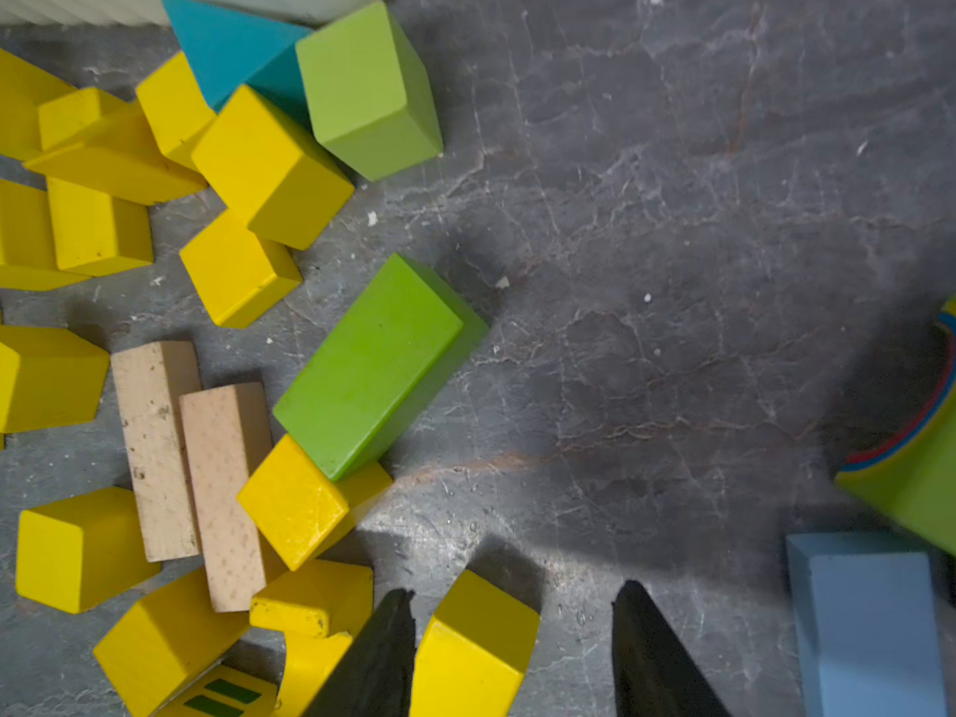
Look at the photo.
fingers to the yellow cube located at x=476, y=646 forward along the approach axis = 0.017 m
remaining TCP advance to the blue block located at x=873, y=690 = 0.008 m
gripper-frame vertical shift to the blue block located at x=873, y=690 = 0.035 m down
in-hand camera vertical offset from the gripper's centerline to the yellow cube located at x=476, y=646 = 0.033 m down
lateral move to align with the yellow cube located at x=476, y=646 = 0.010 m left
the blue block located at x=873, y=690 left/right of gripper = right
